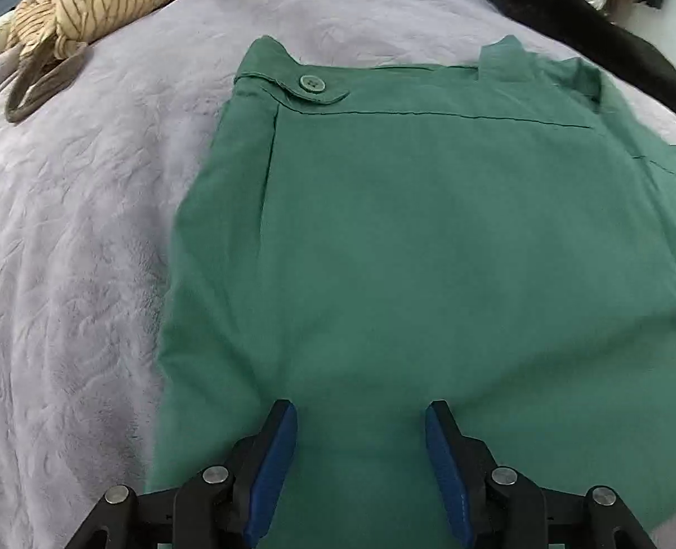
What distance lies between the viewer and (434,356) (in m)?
0.103

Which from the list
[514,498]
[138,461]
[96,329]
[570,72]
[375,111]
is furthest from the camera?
[570,72]

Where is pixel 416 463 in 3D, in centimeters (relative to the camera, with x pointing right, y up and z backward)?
(2.4, -5.7, -9.1)

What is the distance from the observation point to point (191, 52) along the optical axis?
23.1cm

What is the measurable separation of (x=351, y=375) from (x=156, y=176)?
5.61 inches

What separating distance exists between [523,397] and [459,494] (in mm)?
52

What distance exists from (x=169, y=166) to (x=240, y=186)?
0.063 metres

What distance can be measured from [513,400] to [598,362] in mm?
42

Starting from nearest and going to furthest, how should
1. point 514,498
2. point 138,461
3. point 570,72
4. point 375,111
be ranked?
point 514,498 → point 138,461 → point 375,111 → point 570,72

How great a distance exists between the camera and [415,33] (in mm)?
246

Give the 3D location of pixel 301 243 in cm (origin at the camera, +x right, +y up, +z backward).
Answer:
(-1.3, 1.1, -12.5)

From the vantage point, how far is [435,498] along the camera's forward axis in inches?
3.38

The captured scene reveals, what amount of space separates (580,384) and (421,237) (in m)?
0.082

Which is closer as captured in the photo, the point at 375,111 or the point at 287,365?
the point at 287,365

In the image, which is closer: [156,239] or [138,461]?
[138,461]

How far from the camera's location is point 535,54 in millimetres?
222

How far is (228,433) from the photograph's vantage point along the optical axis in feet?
0.300

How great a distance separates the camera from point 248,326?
0.108 metres

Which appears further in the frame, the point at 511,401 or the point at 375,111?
the point at 375,111

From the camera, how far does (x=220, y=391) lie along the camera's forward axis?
0.097 metres

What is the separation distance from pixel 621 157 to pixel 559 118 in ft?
0.163

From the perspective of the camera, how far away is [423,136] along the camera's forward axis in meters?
0.155

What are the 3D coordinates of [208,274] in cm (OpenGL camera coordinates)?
(-4.4, 0.1, -11.2)
